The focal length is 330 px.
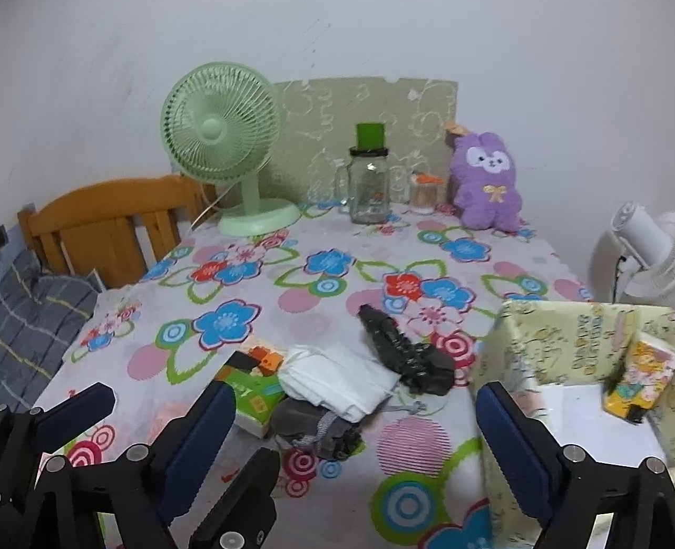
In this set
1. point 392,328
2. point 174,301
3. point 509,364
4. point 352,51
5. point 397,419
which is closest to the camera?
point 509,364

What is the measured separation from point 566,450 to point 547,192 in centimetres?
77.0

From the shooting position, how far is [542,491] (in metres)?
0.054

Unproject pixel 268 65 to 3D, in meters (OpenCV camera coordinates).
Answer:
(-0.154, -0.457, 0.590)

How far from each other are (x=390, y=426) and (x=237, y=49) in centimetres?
75.7

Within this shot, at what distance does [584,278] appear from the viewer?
729 mm

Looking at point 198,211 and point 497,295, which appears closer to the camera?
point 497,295

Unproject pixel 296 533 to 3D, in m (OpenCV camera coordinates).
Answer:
(-0.030, 0.169, 0.162)

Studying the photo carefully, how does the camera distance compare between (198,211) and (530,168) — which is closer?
(530,168)

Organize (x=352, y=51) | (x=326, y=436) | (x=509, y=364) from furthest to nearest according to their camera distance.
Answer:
(x=352, y=51), (x=326, y=436), (x=509, y=364)

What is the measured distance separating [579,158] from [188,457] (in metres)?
0.868

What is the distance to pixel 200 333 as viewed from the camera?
1.160 ft

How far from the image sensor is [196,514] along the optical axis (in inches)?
6.66

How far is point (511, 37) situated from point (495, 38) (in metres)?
0.040

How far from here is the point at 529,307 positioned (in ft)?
0.658

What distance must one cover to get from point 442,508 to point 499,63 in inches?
29.85

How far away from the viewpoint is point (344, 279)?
1.429 ft

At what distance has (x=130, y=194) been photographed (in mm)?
734

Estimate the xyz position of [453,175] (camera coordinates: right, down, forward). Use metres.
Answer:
(0.228, -0.201, 0.599)

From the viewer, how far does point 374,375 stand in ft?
0.791

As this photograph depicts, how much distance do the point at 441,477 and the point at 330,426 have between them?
0.091 meters

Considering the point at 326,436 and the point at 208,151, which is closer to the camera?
the point at 326,436

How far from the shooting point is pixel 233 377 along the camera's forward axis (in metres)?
0.227
